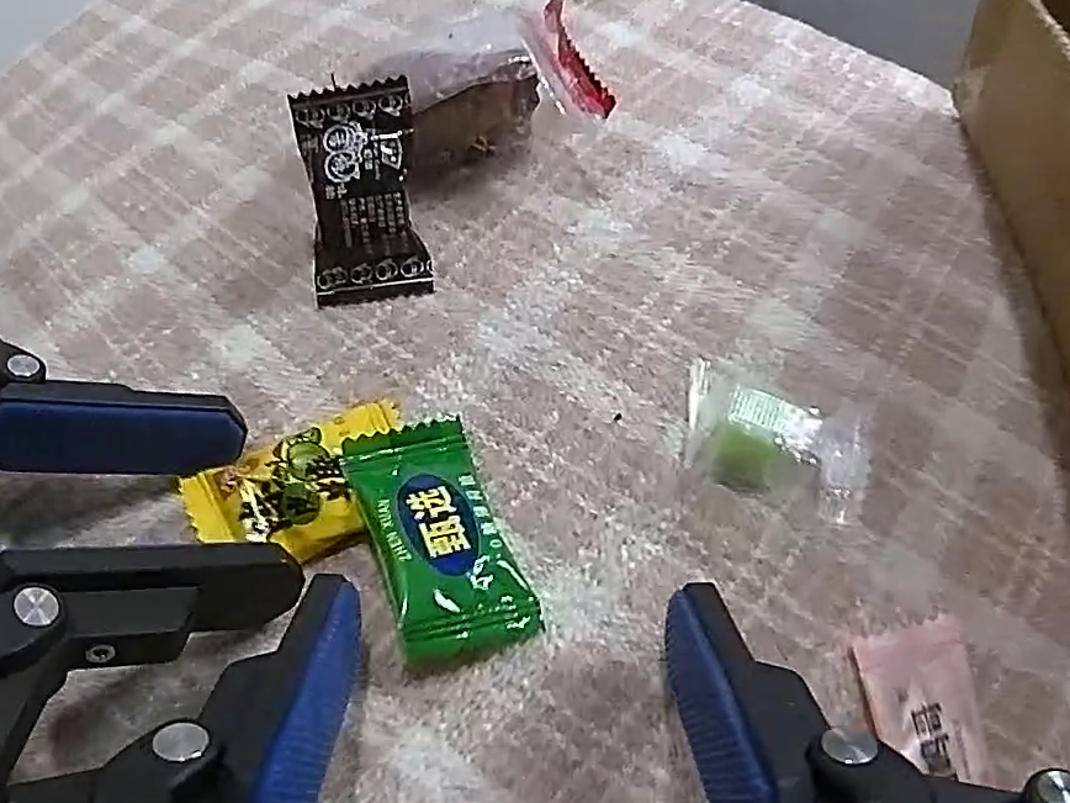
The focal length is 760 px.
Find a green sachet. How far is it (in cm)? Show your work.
Position in the image: (462, 596)
Edges: (378, 559), (494, 519)
Apparent size = √((494 − 378)² + (559 − 519)²) = 123 px
Physical size ≈ 2.2 cm
Distance = focal length × physical size ÷ apparent size = 760 × 2.2 ÷ 123 = 13.6 cm
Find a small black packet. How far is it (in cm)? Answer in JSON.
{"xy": [353, 135], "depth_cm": 16.2}
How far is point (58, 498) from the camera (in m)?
0.149
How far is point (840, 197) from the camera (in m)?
0.178
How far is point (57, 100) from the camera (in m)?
0.249
